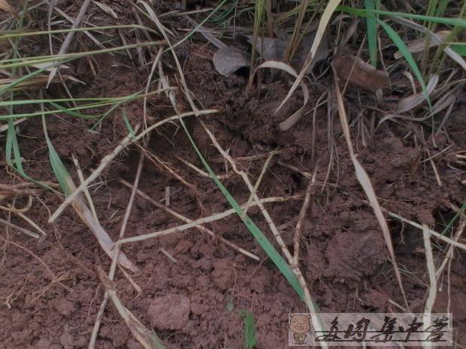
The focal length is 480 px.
What is the distance between the camera and the dry brown leaf at (367, 187)? Answer in inches. Return JSON.
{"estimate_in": 19.2}
Can you tell how far the dead leaf at (302, 85) is from the camera? Answer in inches. Return JSON.
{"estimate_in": 20.3}
How far is the green grass blade at (250, 224) from me, looking through this camera? Answer in inches. Return JSON.
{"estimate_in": 20.0}
How far back from the lens is the spot at (176, 38)? Answer in inches. Return JSON.
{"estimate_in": 22.6}
